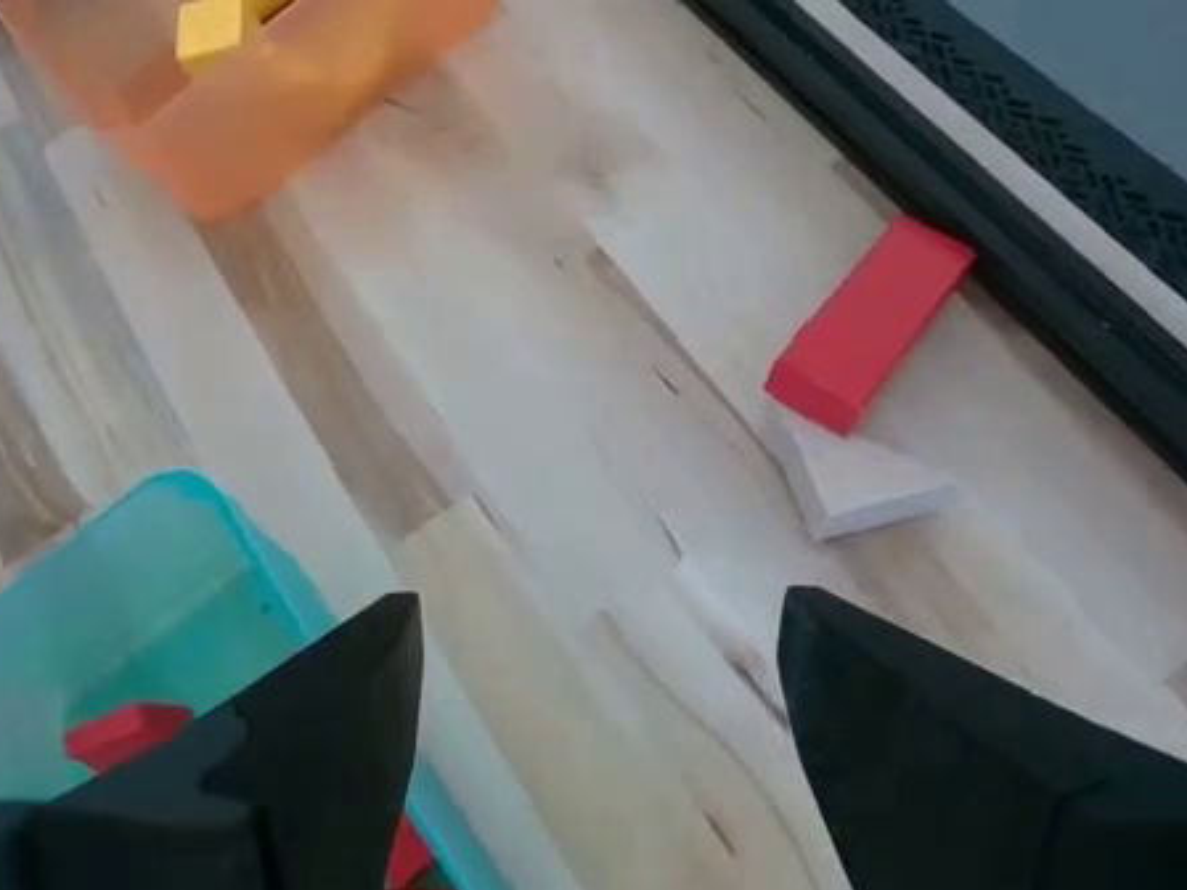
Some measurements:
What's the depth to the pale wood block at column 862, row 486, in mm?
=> 254 mm
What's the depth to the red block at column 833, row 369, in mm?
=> 256 mm
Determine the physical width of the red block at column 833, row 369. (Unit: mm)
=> 29 mm
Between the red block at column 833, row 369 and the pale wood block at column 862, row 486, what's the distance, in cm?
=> 3.6 cm
